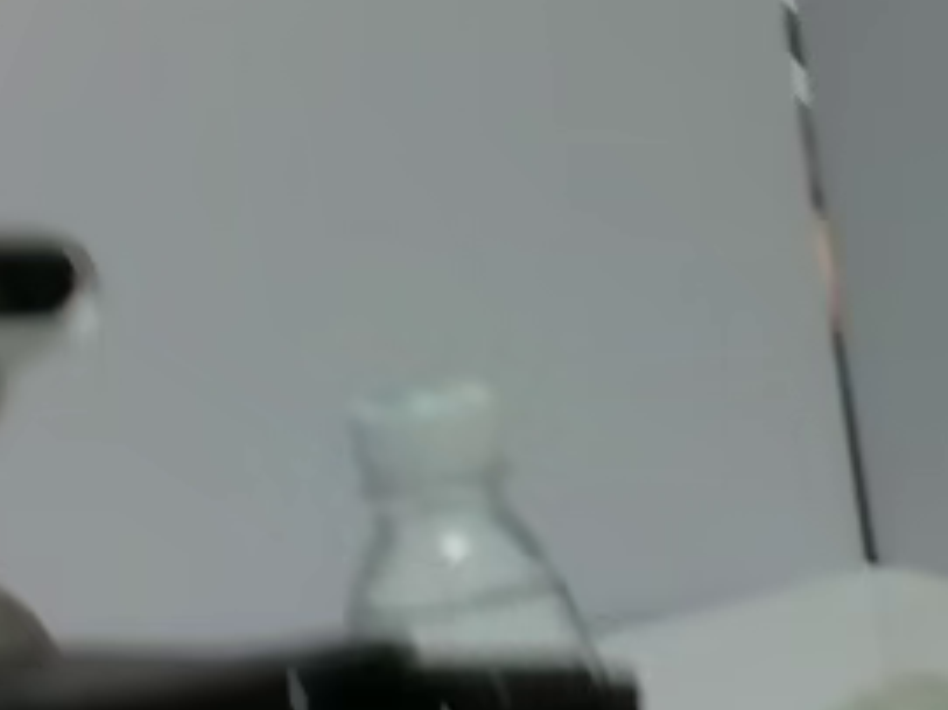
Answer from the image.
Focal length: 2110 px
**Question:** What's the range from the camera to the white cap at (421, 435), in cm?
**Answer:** 43.6

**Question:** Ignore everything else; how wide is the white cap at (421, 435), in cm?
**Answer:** 2.0

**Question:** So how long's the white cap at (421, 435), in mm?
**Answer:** 29

